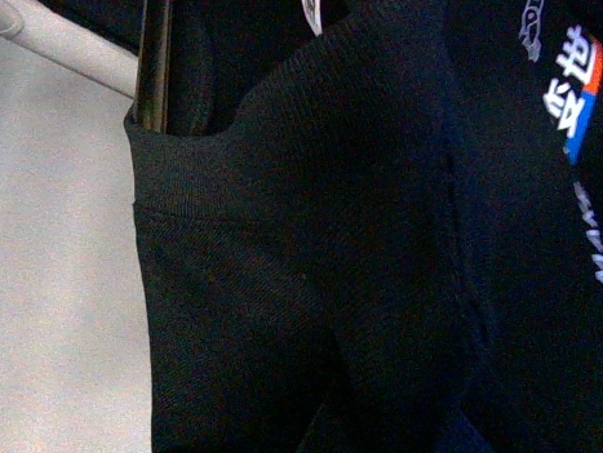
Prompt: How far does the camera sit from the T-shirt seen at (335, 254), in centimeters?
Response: 7.2

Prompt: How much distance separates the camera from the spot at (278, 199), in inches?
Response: 3.4

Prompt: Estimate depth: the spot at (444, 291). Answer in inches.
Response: 2.5

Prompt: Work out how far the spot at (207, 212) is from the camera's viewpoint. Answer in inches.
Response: 4.2

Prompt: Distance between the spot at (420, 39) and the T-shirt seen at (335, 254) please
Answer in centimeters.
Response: 3.0

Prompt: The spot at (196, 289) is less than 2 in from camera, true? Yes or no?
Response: No

